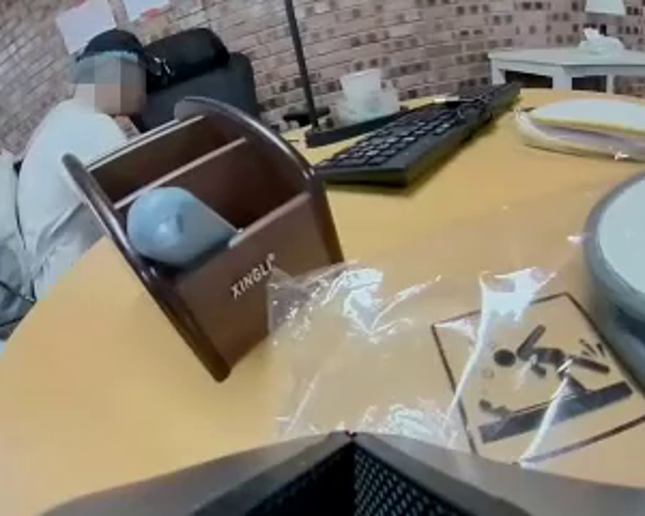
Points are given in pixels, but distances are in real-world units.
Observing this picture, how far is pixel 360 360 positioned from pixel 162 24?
178.6cm

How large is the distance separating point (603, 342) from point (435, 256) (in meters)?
0.10

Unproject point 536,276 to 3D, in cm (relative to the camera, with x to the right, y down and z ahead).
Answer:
(11.3, 0.9, 15.1)

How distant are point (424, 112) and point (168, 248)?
0.39 m

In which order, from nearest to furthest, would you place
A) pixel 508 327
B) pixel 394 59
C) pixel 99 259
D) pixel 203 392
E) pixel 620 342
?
1. pixel 620 342
2. pixel 508 327
3. pixel 203 392
4. pixel 99 259
5. pixel 394 59

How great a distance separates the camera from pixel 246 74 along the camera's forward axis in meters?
1.21

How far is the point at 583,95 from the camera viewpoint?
0.46 metres

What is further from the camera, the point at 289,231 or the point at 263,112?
the point at 263,112

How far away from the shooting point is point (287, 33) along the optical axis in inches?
52.84

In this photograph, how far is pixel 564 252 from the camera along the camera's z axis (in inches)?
6.26

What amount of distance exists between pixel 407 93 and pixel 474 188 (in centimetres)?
149.7

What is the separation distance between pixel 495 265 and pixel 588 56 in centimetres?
148.1

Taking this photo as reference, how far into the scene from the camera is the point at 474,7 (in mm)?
1269

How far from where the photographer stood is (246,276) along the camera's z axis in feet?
0.52

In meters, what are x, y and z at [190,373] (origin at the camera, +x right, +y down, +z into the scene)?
(-0.074, 0.063, 0.167)

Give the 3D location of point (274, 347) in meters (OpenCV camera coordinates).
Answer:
(-0.026, 0.046, 0.164)

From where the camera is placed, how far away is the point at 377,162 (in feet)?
0.91

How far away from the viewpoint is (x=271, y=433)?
0.407ft

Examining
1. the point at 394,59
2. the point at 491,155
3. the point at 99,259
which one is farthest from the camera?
the point at 394,59

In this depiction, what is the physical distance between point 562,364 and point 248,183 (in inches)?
7.30

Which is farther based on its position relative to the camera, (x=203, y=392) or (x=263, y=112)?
(x=263, y=112)

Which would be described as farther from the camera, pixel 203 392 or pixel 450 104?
pixel 450 104

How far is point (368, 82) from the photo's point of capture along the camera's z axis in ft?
1.70
